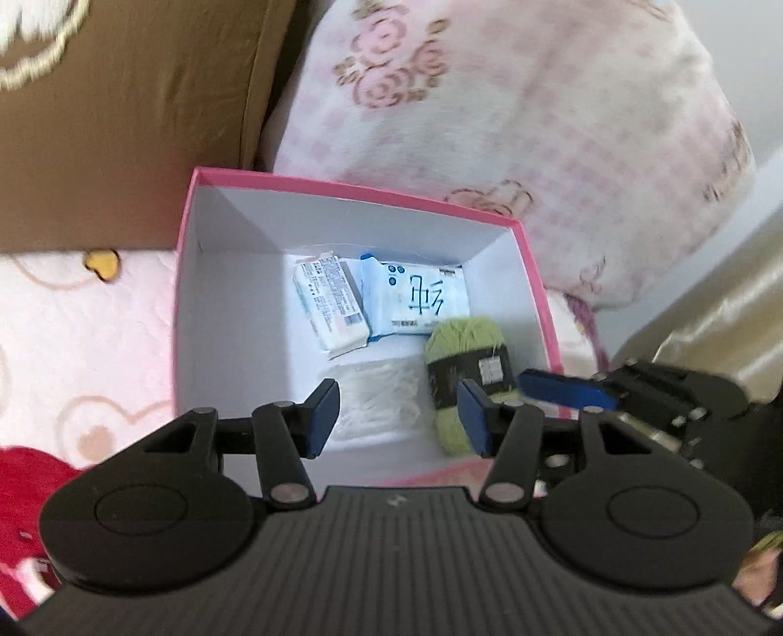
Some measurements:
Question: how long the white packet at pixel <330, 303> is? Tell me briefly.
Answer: About 3.4 inches, I think.

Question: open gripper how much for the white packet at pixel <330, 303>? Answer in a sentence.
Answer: I'd say 1.8 inches.

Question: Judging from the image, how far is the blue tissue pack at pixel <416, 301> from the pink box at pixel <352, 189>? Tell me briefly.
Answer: Roughly 5.3 inches in a straight line.

